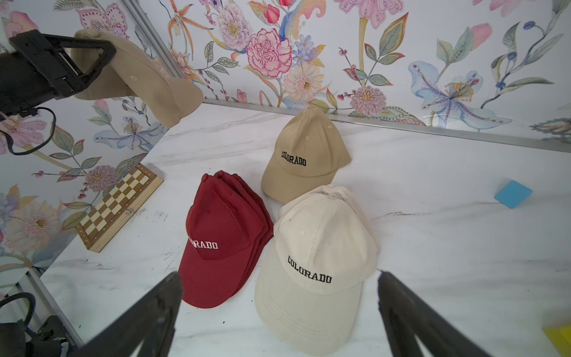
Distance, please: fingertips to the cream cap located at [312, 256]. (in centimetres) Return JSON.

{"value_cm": 23.6}

